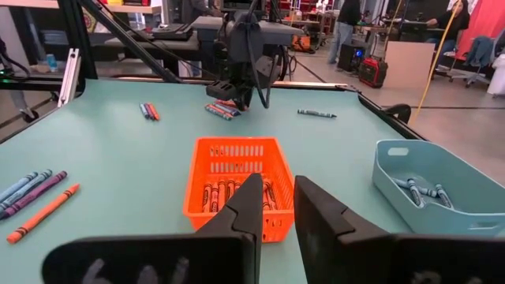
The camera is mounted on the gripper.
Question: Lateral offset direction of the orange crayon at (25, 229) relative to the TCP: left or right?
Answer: That's left.

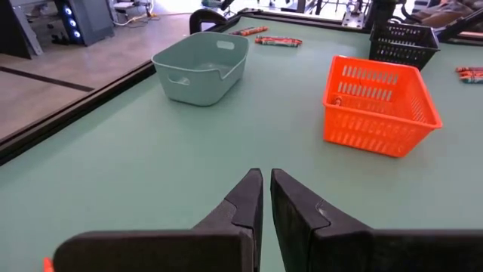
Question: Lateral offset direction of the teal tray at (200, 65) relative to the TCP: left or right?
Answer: That's left.

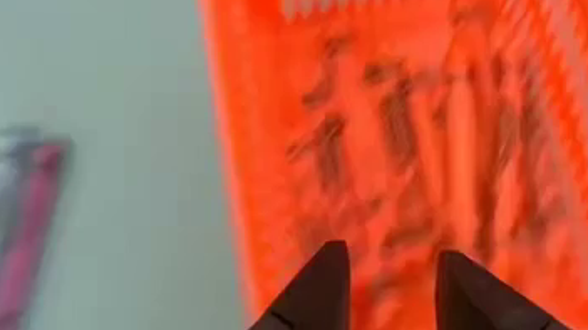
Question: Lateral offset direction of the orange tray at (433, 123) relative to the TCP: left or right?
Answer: That's right.

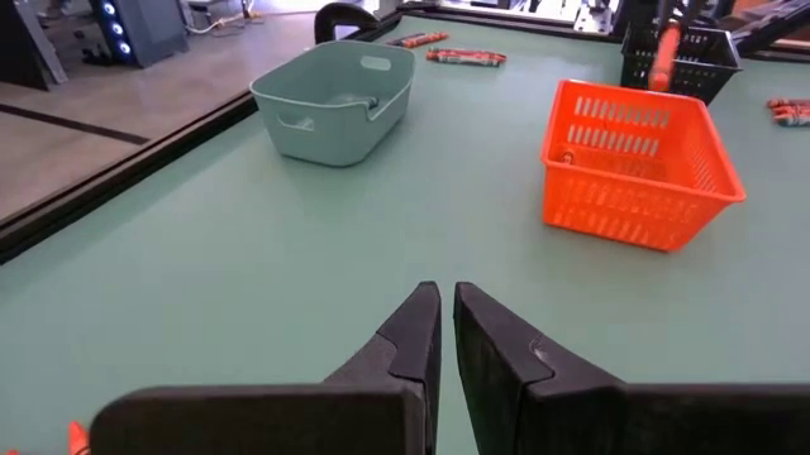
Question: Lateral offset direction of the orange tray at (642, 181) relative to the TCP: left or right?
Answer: That's right.

